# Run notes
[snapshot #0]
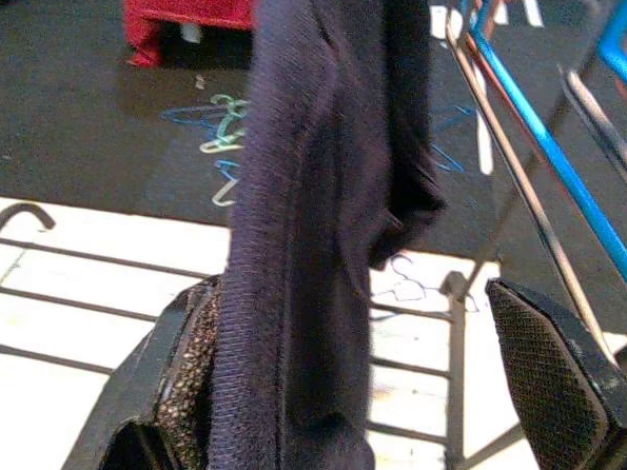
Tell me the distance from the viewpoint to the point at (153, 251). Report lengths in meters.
0.977 meters.

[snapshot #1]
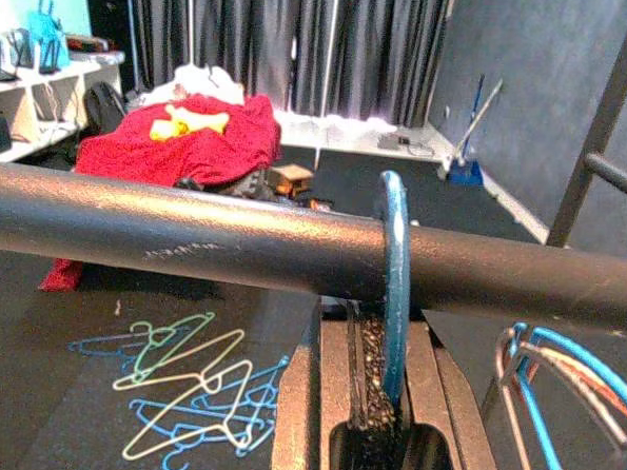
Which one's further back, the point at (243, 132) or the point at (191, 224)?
The point at (243, 132).

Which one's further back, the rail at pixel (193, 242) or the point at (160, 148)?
The point at (160, 148).

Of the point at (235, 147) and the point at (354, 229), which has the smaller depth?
The point at (354, 229).

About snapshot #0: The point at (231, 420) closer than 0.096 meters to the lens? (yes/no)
Yes.

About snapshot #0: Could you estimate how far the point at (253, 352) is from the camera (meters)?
0.080 meters.

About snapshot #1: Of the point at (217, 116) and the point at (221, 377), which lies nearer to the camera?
The point at (221, 377).

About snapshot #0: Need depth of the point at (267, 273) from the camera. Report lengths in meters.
0.081 meters.

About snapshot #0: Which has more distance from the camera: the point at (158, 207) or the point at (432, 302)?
The point at (158, 207).

